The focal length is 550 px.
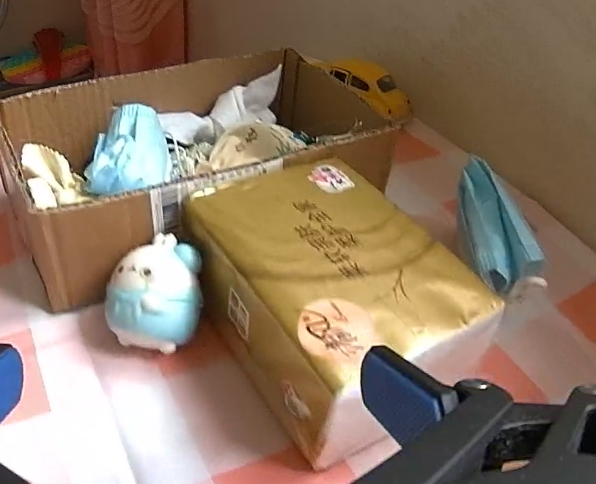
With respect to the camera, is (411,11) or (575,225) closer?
(575,225)

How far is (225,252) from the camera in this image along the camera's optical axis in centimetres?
23.7

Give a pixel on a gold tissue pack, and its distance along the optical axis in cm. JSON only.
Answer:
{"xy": [334, 280], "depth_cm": 22.4}

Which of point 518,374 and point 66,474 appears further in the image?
point 518,374

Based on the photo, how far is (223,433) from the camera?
229mm

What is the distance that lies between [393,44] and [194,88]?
217 mm

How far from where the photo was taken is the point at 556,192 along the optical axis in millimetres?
388

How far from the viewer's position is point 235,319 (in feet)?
0.80

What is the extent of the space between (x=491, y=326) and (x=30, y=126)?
30.1 cm

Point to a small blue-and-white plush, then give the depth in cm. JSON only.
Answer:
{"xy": [152, 296], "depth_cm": 23.2}

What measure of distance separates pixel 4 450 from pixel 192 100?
0.27 m

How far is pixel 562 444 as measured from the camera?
0.253 feet

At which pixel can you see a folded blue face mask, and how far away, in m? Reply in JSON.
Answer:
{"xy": [495, 228], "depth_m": 0.290}

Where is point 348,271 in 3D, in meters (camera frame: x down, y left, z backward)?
(0.012, -0.021, -0.228)

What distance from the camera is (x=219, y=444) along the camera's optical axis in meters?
0.22

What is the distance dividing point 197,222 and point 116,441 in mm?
108

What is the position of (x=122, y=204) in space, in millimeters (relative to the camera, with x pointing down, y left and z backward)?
(-18, 82, -247)

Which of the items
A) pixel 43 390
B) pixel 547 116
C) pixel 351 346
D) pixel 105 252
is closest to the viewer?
pixel 351 346

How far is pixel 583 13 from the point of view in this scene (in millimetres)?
319

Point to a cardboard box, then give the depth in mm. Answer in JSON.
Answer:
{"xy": [81, 236], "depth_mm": 244}

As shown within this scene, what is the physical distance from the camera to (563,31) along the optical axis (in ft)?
1.11
